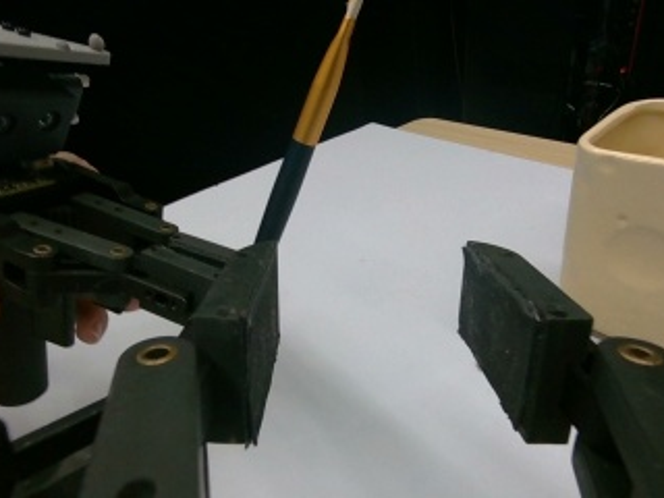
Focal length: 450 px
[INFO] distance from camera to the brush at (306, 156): 13.0cm
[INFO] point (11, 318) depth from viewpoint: 18.6cm
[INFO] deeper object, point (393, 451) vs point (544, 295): point (393, 451)
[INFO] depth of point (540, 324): 7.3cm
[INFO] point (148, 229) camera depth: 17.3cm
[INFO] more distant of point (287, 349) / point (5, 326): point (287, 349)
